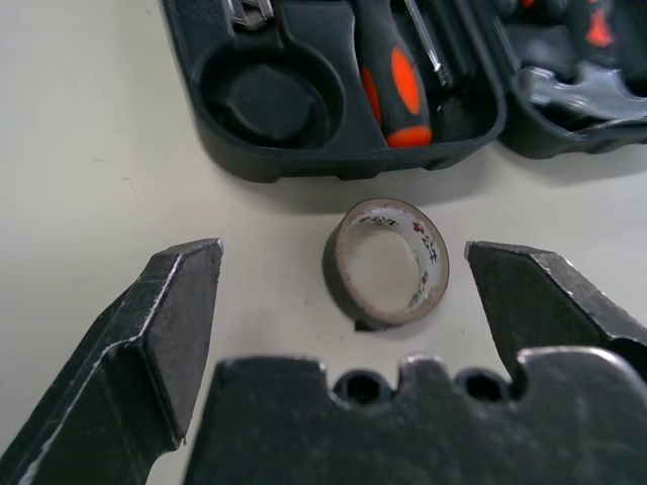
Width-wise, the tape roll comes in at 5.2 centimetres.
The range from the camera to the tape roll is 16.6 centimetres.
